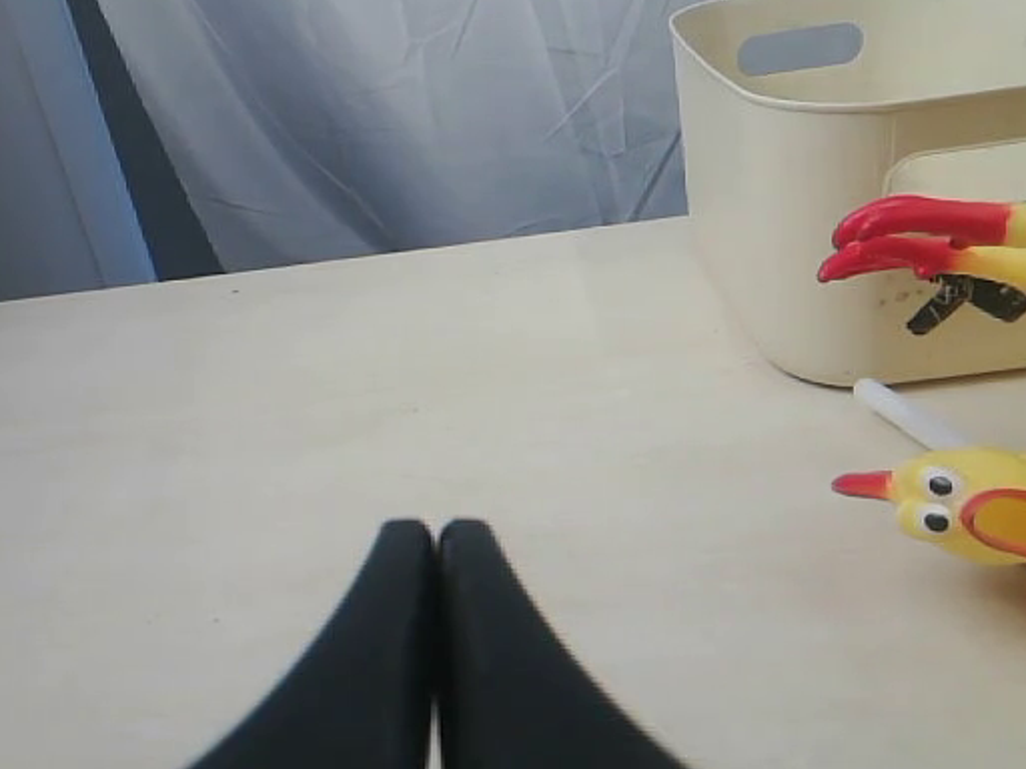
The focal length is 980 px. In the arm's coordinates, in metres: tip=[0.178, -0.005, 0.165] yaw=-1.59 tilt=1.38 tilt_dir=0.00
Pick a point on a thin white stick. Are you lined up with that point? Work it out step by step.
Thin white stick: pixel (874, 395)
Where the gripper would land if lowered straight down: below the image
Gap right in the image ≈ 0.182 m
Gap up in the image ≈ 0.288 m
Image right, in the arm's axes = (cos(yaw), sin(yaw)) = (cos(-1.59), sin(-1.59)) = (-0.019, -1.000)
Image up, in the arm's axes = (-sin(yaw), cos(yaw)) = (1.000, -0.019)
Move = gap right × image right + gap up × image up = 0.182 × (-0.019, -1.000) + 0.288 × (1.000, -0.019) = (0.285, -0.187) m
Target = tip + move = (0.178, -0.005) + (0.285, -0.187) = (0.463, -0.192) m
Distance to move = √(0.285² + (-0.187)²) = 0.341 m
Lined up (within 0.02 m)? 0.341 ≥ 0.02, so no
